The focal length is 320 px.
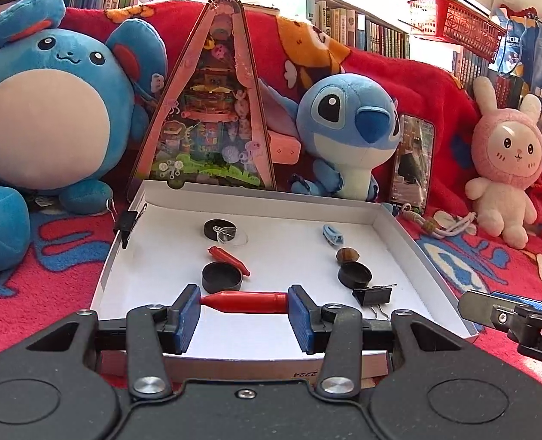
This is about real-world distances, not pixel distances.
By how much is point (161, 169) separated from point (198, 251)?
0.111m

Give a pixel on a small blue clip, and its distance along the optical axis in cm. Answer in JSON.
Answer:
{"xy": [333, 235], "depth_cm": 35.4}

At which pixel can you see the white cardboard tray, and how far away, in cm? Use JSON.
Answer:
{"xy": [415, 253], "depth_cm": 32.6}

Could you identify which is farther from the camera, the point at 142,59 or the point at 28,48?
the point at 142,59

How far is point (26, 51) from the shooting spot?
209mm

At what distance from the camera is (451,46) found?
48.0cm

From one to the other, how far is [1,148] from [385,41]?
590 millimetres

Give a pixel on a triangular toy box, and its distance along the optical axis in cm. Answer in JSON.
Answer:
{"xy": [220, 103], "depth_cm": 33.1}

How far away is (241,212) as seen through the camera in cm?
37.0

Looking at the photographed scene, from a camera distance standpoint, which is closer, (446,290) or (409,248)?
(446,290)

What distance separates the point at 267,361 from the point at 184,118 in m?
0.267

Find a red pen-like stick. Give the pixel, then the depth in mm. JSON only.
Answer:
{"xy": [245, 302], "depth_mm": 150}

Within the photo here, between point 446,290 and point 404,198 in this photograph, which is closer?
point 446,290

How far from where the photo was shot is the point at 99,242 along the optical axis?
0.273 meters

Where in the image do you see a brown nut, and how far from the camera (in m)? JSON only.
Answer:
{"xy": [346, 254], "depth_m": 0.324}

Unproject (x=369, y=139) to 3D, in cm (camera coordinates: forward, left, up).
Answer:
(36.0, -11.8, 9.4)

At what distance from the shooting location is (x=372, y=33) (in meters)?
0.476

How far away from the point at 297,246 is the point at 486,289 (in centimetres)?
25.9

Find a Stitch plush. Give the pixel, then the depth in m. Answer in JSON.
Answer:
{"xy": [351, 128], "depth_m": 0.354}

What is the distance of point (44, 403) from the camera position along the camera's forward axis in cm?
4.3

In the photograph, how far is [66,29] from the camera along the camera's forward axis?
0.255m

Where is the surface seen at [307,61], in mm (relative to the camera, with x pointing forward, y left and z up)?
(410, -54, 222)

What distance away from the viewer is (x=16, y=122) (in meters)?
0.213
